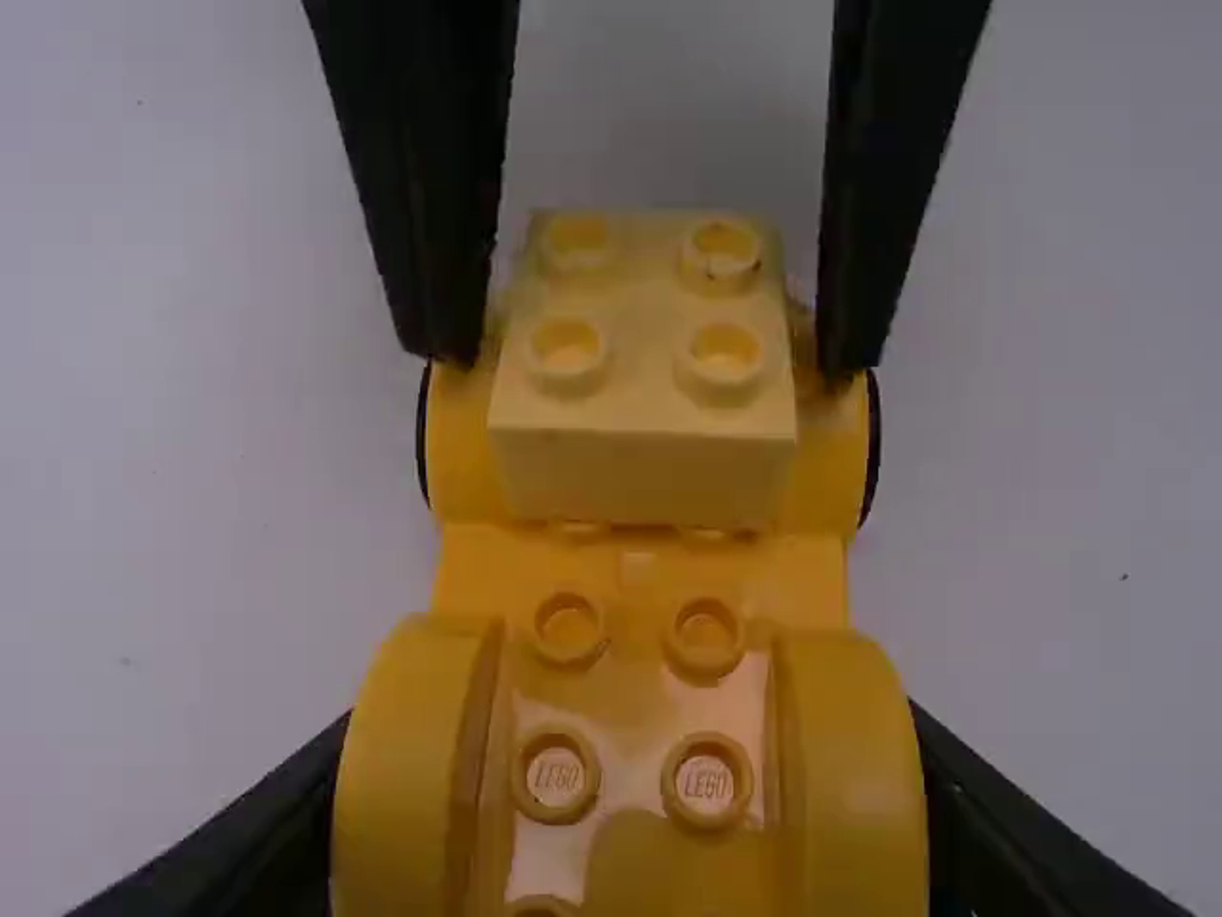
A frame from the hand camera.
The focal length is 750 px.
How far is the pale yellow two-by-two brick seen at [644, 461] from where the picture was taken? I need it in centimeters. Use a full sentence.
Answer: The range from the camera to the pale yellow two-by-two brick seen at [644, 461] is 8.5 centimeters.
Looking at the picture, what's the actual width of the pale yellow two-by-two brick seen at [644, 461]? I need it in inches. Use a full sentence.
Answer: The estimated width of the pale yellow two-by-two brick seen at [644, 461] is 1.3 inches.
